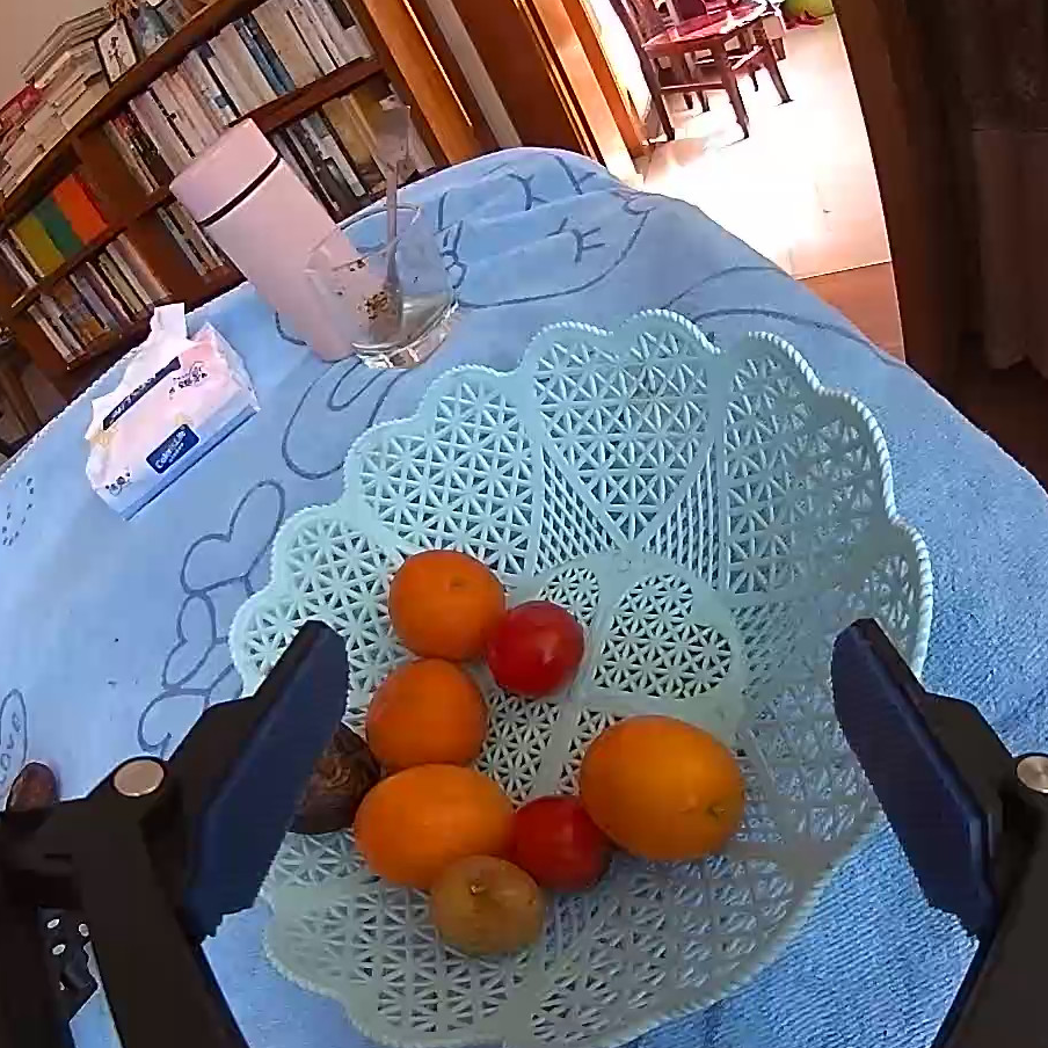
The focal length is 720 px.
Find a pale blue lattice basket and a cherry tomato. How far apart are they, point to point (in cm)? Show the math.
Pale blue lattice basket: pixel (704, 501), depth ≈ 22.3 cm
Cherry tomato: pixel (536, 647), depth ≈ 20.1 cm
Gap in the image plane ≈ 6.6 cm
Depth gap = 22.3 − 20.1 = 2.2 cm
Distance = √(gap in the image plane² + depth gap²) = √(6.6² + 2.2²) = 7.0 cm
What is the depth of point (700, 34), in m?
2.399
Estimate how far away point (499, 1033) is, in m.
0.109
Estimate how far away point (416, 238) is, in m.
0.371
